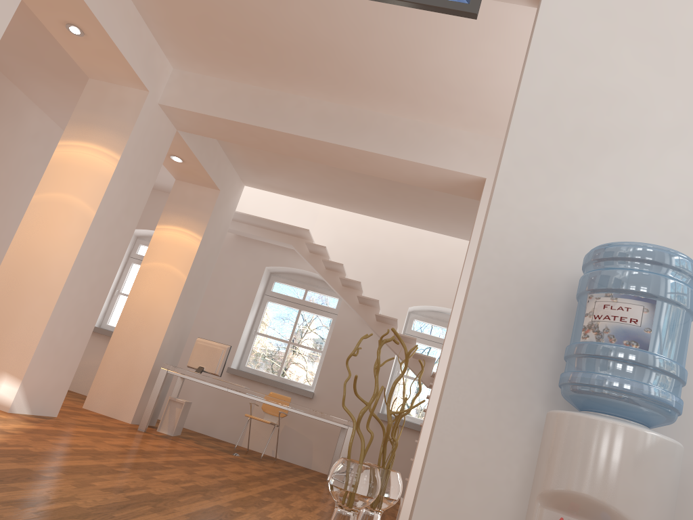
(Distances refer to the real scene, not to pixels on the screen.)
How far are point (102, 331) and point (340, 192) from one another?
4427mm

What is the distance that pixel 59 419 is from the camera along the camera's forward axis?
5.32 meters

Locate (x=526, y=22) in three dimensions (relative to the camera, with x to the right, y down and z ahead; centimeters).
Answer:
(116, -153, 386)

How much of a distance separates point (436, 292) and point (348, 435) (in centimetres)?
307

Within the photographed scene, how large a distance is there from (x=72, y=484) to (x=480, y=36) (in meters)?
3.67

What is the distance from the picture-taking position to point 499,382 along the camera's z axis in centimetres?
229

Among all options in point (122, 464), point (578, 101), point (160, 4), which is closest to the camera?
point (578, 101)

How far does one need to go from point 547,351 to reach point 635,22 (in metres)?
1.56

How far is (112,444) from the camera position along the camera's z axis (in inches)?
188

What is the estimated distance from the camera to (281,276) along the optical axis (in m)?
9.61

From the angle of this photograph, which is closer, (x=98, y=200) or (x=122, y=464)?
(x=122, y=464)

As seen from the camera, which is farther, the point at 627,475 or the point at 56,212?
the point at 56,212

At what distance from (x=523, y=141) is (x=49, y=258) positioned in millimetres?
4188

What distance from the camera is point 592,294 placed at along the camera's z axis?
6.63 feet

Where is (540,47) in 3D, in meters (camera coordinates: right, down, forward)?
(0.87, -0.96, 2.70)

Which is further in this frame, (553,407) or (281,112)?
(281,112)

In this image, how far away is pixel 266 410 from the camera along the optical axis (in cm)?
819

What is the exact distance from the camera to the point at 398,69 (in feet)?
15.6

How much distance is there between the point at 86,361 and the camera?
9125 mm

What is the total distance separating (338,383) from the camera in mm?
8676

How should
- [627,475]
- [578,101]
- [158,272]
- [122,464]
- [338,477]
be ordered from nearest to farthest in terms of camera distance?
[627,475], [338,477], [578,101], [122,464], [158,272]

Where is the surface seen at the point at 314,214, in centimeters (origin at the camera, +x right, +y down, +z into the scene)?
(-51, -71, 951)

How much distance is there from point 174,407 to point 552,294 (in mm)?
5704
